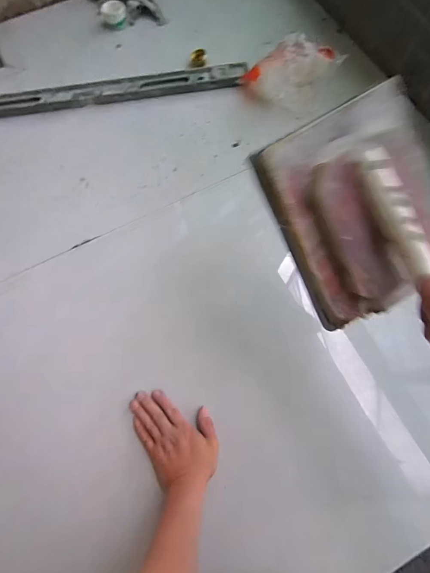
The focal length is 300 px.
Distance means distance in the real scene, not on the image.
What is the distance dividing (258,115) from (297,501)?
790mm

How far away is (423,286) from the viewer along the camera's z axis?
291mm

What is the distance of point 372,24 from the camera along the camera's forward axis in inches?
28.45

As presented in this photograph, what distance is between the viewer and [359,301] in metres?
0.339

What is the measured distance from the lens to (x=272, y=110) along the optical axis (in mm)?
716

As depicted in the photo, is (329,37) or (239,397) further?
(329,37)

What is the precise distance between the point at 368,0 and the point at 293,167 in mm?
756

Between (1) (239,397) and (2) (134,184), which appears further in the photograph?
(2) (134,184)

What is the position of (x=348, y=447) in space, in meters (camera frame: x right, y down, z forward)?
(0.235, 0.283, 0.535)

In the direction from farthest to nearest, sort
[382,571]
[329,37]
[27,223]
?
[329,37] → [27,223] → [382,571]

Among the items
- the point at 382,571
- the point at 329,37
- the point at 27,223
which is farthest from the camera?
the point at 329,37

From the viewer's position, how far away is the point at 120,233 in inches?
27.22

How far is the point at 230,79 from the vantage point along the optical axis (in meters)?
0.752

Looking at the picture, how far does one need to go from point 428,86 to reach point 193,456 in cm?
89.3

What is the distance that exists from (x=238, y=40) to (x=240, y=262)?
0.650 meters

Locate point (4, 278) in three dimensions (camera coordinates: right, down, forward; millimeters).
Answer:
(-437, -18, 634)

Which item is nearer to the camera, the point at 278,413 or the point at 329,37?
the point at 278,413

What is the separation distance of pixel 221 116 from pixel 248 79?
110 mm

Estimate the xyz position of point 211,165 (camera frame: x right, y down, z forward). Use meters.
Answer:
(-0.008, -0.280, 0.700)

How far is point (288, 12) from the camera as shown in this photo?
0.833m

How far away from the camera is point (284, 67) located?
0.656 m

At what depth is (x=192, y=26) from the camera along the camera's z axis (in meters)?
0.829

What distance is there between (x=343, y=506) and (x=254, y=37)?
1.090 metres
